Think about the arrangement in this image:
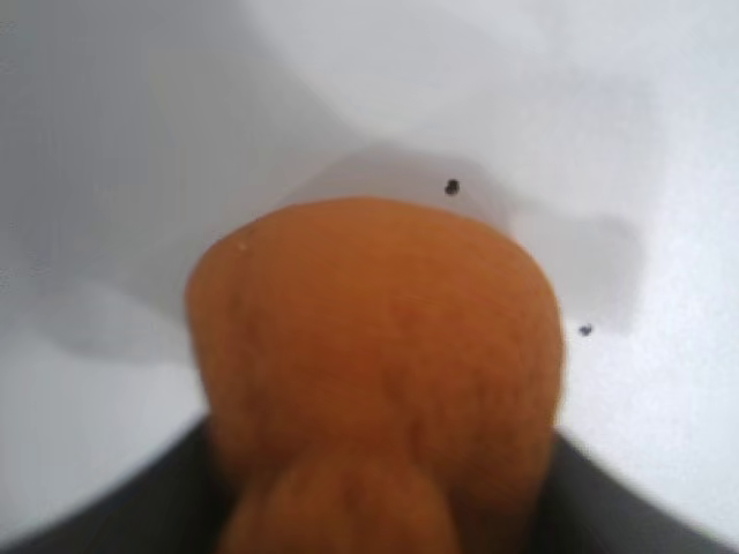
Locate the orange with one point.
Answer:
(375,369)

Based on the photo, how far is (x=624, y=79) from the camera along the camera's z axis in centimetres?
14.5

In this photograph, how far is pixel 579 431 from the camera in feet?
0.585

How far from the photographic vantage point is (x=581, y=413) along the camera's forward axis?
0.576ft
